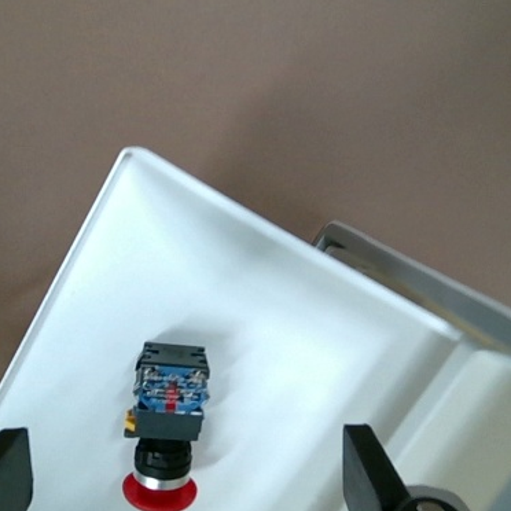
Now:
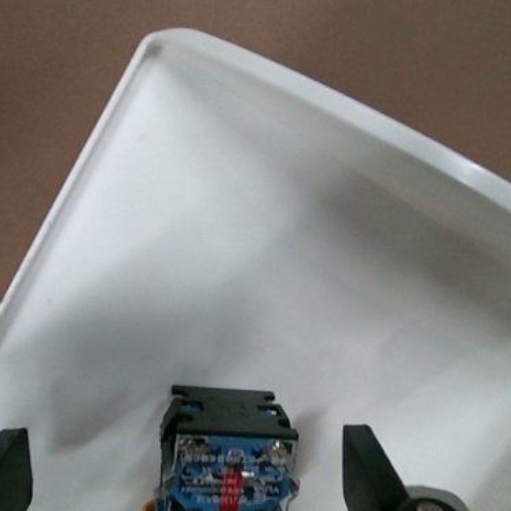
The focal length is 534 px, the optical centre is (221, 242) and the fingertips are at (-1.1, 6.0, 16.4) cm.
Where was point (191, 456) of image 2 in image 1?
[148, 377]
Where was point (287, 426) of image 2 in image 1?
[205, 363]
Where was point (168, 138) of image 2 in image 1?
[137, 207]
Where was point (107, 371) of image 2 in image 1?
[108, 335]
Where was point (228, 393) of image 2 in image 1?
[176, 346]
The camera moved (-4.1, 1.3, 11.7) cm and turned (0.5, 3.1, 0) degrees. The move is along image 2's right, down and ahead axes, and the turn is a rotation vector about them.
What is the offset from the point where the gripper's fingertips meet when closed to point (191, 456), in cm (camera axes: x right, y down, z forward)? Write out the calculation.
Same point in image 1: (148, 377)
Lens distortion: small
Without the rotation = (148, 377) rotated by (-0.5, -3.1, 0) degrees = (118, 383)
Shift in x = 118 − 191 = -73 px
Pixels from centre = 118 − 221 = -103 px
Depth = (focal length × move right − pixels from centre × move ahead) / shift = (534 × (-4.1) − (-103) × 11.7) / (-73) = (-2189.4 − (-1205.1)) / (-73) = -984.3 / (-73) = 13.5 cm
Right of the camera = (x − centre x) × depth / focal length = (191 − 221) × 13.5 / 534 = -0.8 cm
Down from the camera = (y − centre y) × depth / focal length = (456 − 242) × 13.5 / 534 = 5.4 cm
From the fingertips = (right, down, depth) − fingertips = (-0.8, 5.4, 13.5) − (-1.1, 6.0, 16.4) = (0.3, -0.6, -2.9) cm
Between the fingers? maybe
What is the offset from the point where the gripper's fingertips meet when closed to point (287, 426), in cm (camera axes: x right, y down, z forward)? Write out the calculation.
Same point in image 1: (205, 363)
Lens distortion: small
Without the rotation = (205, 363) rotated by (-0.5, -3.1, 0) degrees = (176, 368)
Shift in x = 176 − 287 = -111 px
Pixels from centre = 176 − 221 = -45 px
Depth = (focal length × move right − pixels from centre × move ahead) / shift = (534 × (-4.1) − (-45) × 11.7) / (-111) = (-2189.4 − (-526.5)) / (-111) = -1662.9 / (-111) = 15.0 cm
Right of the camera = (x − centre x) × depth / focal length = (287 − 221) × 15.0 / 534 = 1.9 cm
Down from the camera = (y − centre y) × depth / focal length = (426 − 242) × 15.0 / 534 = 5.2 cm
From the fingertips = (right, down, depth) − fingertips = (1.9, 5.2, 15.0) − (-1.1, 6.0, 16.4) = (3.0, -0.8, -1.4) cm
Between the fingers? maybe
